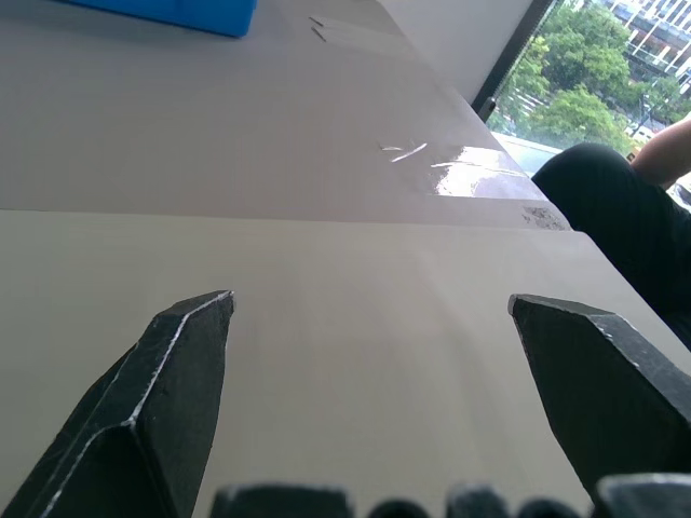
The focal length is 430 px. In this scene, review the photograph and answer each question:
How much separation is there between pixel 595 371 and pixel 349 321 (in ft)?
0.329

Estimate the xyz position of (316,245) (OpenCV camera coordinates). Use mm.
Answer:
(-11, -6, 191)

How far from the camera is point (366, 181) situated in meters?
0.247

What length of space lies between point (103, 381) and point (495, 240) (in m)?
0.231

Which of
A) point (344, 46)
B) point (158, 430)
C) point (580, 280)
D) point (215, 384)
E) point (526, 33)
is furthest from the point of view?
point (526, 33)

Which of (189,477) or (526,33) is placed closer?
(189,477)

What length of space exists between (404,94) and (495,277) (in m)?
0.213

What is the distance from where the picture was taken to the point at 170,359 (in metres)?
0.067

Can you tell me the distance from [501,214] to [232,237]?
184 millimetres

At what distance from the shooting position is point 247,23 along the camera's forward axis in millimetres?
304

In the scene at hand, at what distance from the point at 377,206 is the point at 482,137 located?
0.597 ft

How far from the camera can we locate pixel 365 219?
22.0cm

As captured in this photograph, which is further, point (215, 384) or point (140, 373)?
point (215, 384)

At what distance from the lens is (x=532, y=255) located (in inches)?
10.13

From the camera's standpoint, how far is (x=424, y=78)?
16.61 inches

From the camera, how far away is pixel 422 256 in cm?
21.4

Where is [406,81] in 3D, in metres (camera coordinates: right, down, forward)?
(0.060, -0.166, 0.398)

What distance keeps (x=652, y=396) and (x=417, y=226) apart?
177 mm

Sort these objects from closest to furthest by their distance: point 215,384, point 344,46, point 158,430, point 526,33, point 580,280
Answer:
point 158,430 < point 215,384 < point 580,280 < point 344,46 < point 526,33

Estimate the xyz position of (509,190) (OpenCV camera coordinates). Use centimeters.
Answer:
(12.1, -5.0, 31.2)

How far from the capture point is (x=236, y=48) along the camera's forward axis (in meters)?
0.311

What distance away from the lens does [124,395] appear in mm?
60

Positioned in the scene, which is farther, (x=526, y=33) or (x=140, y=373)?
(x=526, y=33)
